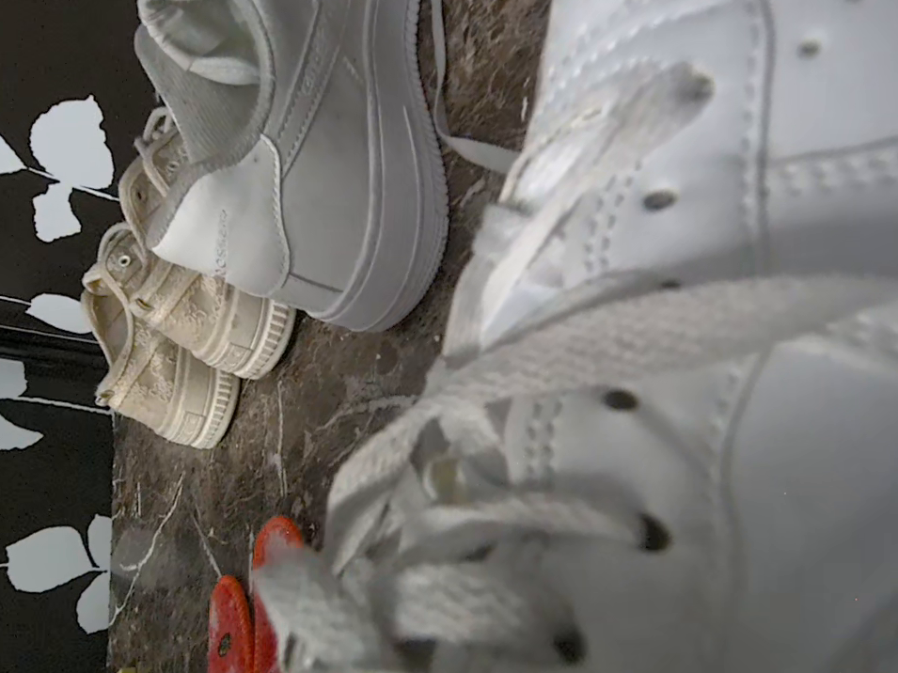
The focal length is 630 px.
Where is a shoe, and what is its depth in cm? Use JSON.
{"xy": [274, 42], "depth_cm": 23.2}
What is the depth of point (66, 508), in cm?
80.4
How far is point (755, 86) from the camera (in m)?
0.078
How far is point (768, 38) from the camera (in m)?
0.078
